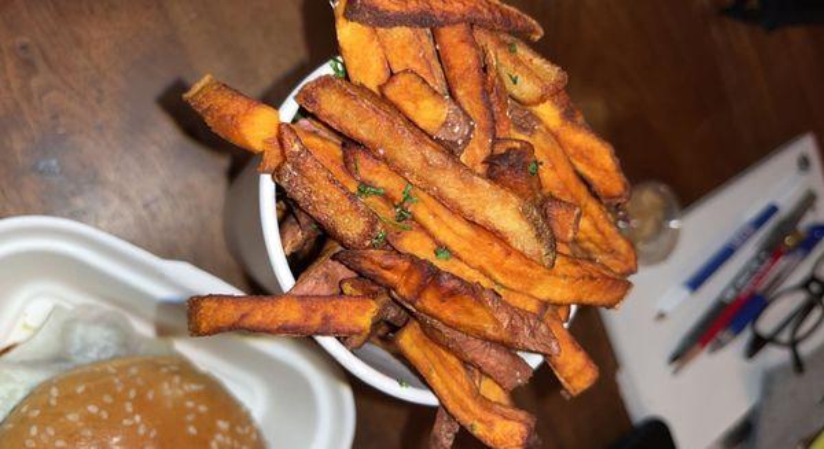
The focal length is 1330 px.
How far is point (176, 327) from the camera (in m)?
0.784
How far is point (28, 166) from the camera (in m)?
0.759
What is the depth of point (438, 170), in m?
0.621
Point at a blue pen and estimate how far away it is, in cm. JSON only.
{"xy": [714, 261], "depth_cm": 105.7}
